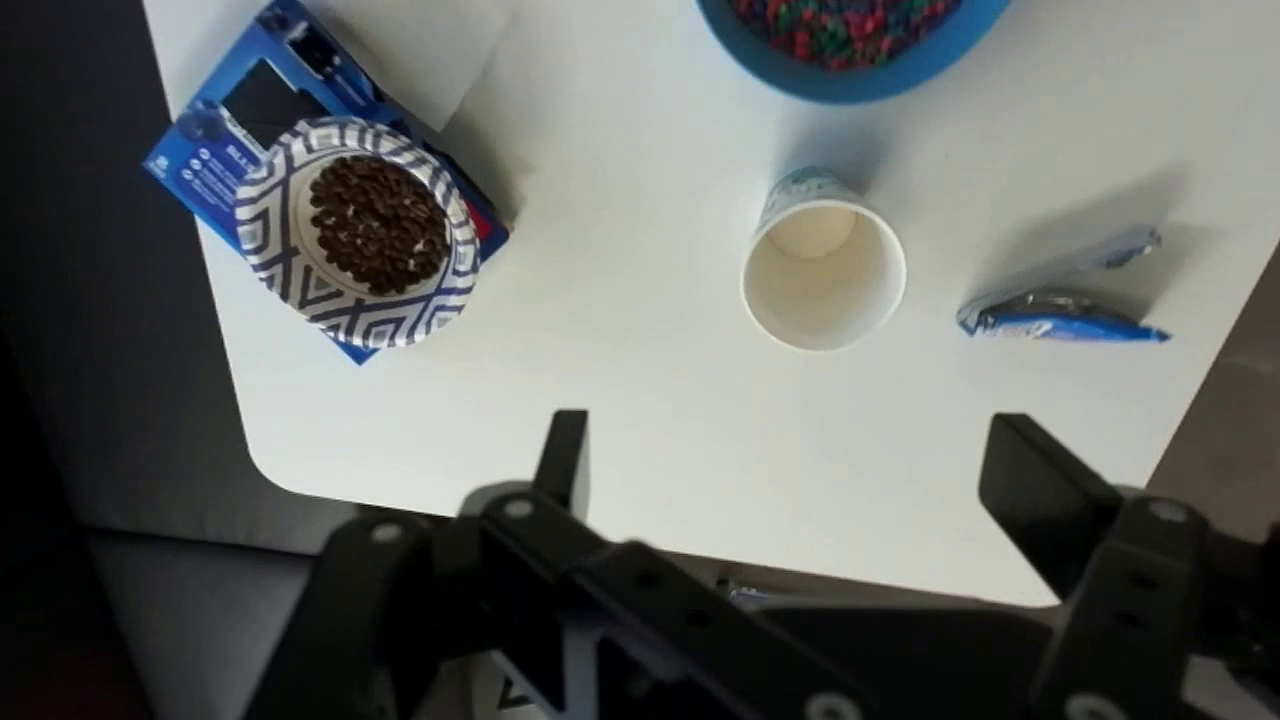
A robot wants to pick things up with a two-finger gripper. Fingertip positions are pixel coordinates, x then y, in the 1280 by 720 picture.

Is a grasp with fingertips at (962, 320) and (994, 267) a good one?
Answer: No

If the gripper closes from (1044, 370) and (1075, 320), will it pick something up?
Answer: No

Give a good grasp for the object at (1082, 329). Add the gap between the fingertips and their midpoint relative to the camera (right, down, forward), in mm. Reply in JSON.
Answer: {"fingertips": [[1044, 344], [1067, 284]], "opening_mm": 47, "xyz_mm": [285, -34, 509]}

